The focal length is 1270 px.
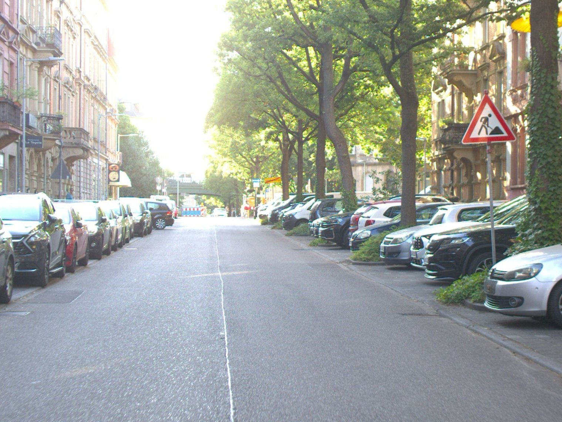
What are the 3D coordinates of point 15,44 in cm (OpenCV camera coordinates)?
(-1055, -659, 5033)

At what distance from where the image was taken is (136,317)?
51.8ft

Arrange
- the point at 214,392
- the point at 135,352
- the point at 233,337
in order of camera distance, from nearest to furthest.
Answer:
the point at 214,392, the point at 135,352, the point at 233,337

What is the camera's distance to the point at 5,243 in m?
16.9

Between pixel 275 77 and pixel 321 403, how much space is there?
4748cm

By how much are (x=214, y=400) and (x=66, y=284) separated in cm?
1309

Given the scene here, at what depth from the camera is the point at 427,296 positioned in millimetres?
19860

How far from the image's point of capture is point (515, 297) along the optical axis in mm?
14849

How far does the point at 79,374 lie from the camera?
10.7 m

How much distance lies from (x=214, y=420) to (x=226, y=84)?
2418 inches

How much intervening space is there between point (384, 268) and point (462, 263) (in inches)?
349

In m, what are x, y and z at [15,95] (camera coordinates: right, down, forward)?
(-9.51, -4.09, 45.32)

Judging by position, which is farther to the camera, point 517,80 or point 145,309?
point 517,80

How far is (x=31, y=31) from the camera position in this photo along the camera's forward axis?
53.9 m

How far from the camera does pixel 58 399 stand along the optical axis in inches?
368

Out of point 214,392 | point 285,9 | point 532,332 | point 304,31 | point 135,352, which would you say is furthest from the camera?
point 285,9

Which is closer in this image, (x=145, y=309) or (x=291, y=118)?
(x=145, y=309)

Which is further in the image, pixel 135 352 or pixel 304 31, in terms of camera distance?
pixel 304 31

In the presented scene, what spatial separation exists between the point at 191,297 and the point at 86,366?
7.74 metres

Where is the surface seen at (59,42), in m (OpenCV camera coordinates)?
(-10.37, -7.82, 59.15)

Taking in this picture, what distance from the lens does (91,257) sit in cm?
2907

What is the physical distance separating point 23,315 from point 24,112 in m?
31.2

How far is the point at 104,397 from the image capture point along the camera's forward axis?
31.0 ft
